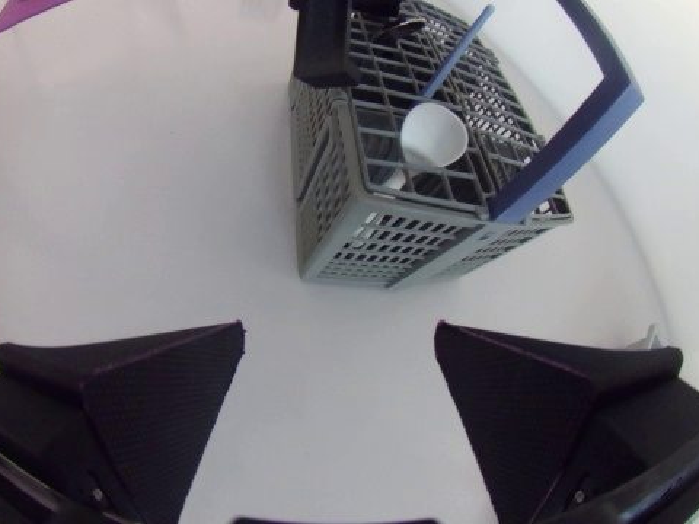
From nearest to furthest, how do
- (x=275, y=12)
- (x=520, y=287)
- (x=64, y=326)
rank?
(x=64, y=326) → (x=520, y=287) → (x=275, y=12)

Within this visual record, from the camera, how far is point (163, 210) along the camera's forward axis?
0.682ft

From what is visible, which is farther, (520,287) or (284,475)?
(520,287)

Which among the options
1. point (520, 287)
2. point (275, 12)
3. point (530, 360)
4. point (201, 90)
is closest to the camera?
point (530, 360)

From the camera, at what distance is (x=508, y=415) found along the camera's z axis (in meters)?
0.064

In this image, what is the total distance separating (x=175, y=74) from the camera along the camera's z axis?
0.249 metres

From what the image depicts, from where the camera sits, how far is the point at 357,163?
0.151m

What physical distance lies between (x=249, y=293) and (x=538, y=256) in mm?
300

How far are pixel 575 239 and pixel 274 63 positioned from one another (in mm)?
434

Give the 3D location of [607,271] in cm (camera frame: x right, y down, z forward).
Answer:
(38.8, 2.0, 38.6)

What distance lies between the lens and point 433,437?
0.218m

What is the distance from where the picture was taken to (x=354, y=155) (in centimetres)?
15.2

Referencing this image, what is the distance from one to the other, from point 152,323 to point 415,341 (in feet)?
0.608

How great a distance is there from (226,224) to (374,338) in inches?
5.21

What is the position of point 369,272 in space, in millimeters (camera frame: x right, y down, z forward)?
(13, 7, 220)

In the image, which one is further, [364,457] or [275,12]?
[275,12]

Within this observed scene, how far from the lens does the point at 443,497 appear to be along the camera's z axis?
0.664 feet

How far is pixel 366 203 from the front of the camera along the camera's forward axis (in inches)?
5.79

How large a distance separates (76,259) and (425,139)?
0.241 metres

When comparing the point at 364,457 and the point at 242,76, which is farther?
the point at 242,76

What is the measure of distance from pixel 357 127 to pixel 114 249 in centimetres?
17.8

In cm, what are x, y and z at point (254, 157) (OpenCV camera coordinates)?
(-7.6, -8.3, 24.8)

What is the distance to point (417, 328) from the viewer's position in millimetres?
245
